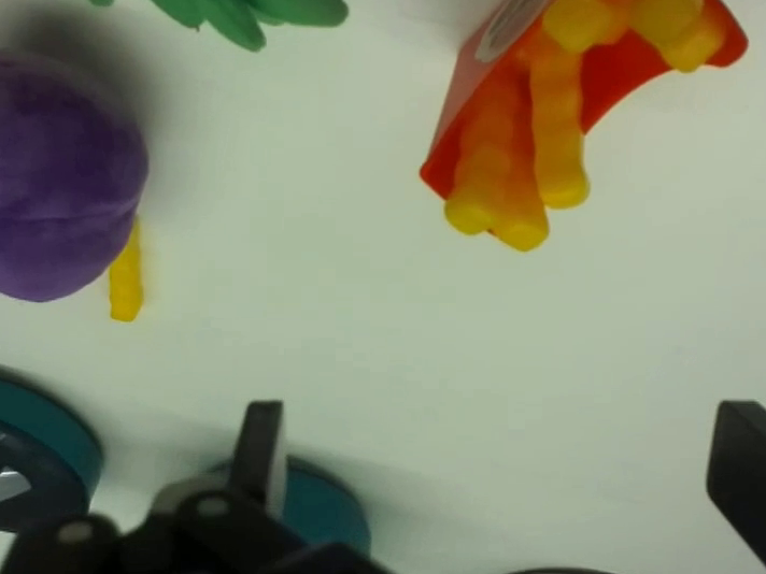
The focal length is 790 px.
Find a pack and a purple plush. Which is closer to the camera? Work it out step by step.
Pack: at (616, 79), depth ≈ 19.0 cm
Purple plush: at (36, 173), depth ≈ 23.6 cm
Compare the depths: 19.0 < 23.6
Closer: pack
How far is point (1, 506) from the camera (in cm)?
42.2
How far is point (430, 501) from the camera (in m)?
0.423
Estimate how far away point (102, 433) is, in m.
0.420
